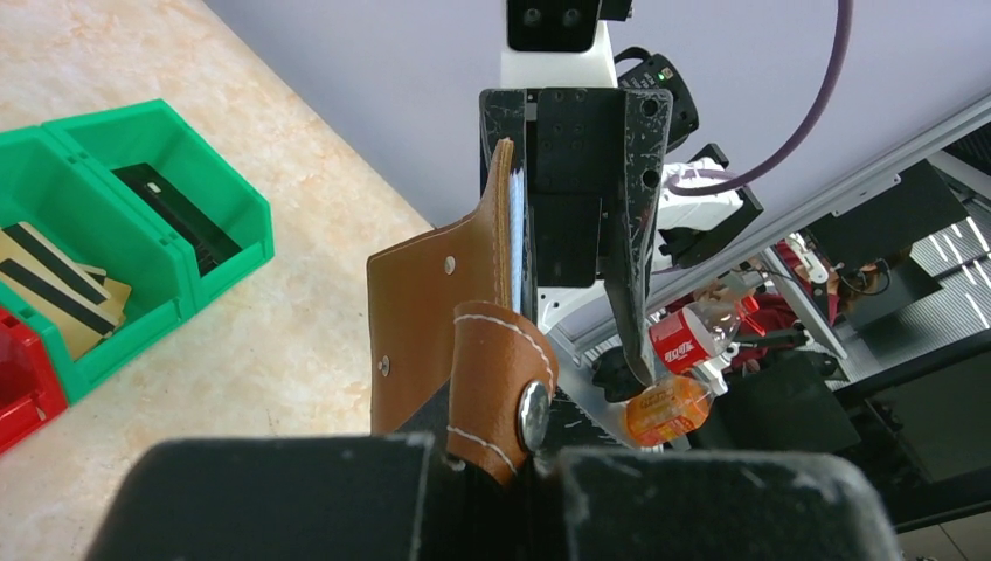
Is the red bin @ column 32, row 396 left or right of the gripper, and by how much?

Left 310 millimetres

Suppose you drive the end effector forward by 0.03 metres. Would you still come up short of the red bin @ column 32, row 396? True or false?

True

